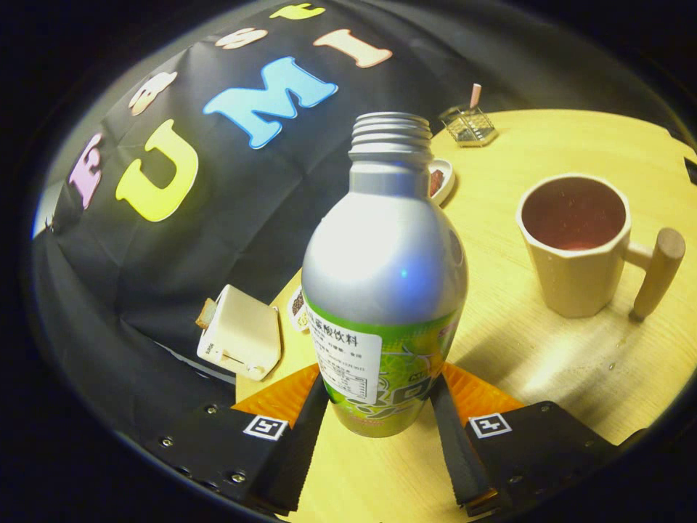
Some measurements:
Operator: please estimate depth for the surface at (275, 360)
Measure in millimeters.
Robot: Roughly 393 mm from the viewpoint.
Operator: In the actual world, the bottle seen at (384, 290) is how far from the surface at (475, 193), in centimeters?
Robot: Best guess: 35.6 cm.
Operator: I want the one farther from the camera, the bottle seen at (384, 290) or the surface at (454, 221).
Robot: That's the surface at (454, 221).
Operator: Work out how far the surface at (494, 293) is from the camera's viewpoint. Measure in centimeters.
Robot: I'd say 20.5 cm.
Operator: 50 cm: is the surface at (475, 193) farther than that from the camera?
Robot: no
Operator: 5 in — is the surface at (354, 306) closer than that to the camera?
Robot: yes
